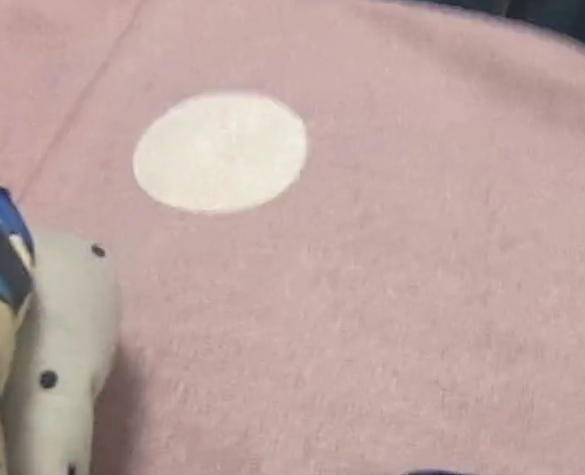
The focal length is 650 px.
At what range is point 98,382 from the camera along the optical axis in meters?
0.14

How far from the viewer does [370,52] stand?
293mm

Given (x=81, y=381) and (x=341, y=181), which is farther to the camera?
(x=341, y=181)

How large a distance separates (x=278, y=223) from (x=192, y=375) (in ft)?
0.21

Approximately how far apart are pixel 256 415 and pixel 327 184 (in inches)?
3.71

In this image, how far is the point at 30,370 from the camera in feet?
0.42

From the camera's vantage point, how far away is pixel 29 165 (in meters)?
0.25

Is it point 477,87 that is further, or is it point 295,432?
point 477,87

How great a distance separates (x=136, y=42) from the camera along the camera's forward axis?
0.30 metres

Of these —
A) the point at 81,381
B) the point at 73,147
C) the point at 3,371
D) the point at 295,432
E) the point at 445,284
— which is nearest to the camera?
the point at 3,371

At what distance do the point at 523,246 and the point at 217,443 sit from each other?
125mm

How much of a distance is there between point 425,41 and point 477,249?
12.6cm

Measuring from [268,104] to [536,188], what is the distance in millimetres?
114

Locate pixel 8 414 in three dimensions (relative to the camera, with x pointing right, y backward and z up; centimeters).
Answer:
(-5.8, -11.9, -3.4)

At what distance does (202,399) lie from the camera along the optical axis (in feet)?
0.61

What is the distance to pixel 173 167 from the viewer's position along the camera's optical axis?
0.25m

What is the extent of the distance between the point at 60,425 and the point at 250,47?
0.714 feet

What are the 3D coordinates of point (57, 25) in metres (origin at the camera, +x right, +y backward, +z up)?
(-0.124, -0.318, 0.116)

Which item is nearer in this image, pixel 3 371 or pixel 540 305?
pixel 3 371

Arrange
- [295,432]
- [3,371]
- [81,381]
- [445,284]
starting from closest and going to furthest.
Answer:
[3,371]
[81,381]
[295,432]
[445,284]

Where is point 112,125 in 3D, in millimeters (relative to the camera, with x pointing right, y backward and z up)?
(-76, -267, 49)

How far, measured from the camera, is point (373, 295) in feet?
0.68

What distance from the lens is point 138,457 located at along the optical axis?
175 millimetres
